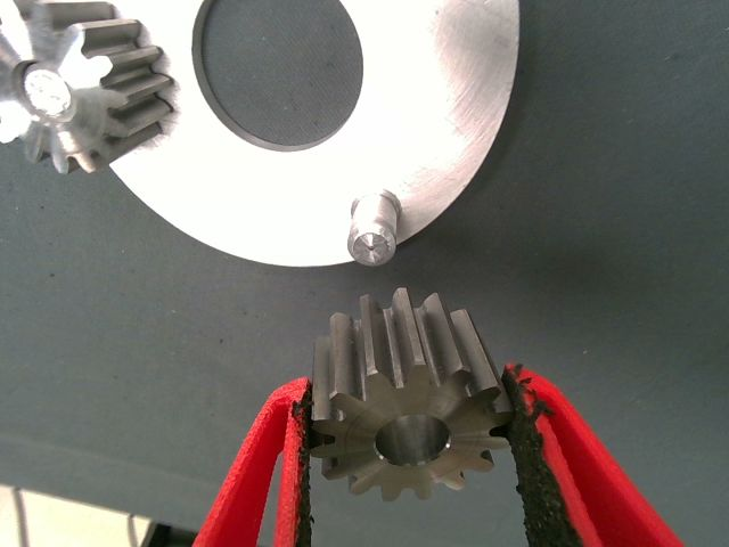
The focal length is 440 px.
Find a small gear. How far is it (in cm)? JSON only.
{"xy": [411, 399], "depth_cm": 8.4}
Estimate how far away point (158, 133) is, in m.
0.135
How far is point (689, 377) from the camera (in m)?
0.189
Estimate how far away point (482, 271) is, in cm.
16.6
